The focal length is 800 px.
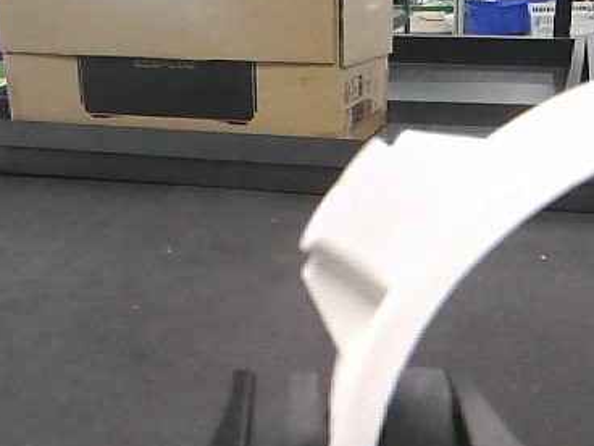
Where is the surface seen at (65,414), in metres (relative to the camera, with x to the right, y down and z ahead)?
(-0.178, 0.148, 0.638)

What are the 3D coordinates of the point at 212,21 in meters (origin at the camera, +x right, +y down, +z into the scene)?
(-0.099, -0.238, 0.956)

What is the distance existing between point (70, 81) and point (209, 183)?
221 millimetres

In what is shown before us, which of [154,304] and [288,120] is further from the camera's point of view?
[288,120]

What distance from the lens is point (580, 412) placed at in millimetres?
590

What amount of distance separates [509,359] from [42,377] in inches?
15.20

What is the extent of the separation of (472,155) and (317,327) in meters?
0.63

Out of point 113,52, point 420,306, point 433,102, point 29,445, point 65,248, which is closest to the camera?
point 420,306

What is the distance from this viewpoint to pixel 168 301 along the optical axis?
78.1 centimetres

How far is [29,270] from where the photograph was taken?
86.3 cm

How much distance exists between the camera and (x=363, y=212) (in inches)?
3.95

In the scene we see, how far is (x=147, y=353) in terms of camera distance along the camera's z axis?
2.314 feet

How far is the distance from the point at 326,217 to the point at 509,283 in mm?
690

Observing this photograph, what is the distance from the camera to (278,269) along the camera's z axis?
0.82 m

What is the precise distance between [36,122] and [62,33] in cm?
11.9

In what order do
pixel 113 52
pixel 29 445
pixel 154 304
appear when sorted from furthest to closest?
1. pixel 113 52
2. pixel 154 304
3. pixel 29 445

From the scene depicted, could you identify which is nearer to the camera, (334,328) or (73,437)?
(334,328)

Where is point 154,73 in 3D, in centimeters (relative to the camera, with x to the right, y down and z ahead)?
(-17.6, -18.5, 100.7)

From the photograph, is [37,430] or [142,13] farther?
[142,13]

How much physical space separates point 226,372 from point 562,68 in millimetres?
1218

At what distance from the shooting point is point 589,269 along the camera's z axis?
0.78m

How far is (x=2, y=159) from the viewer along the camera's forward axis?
1.11 m

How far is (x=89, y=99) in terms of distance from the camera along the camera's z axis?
3.438 ft
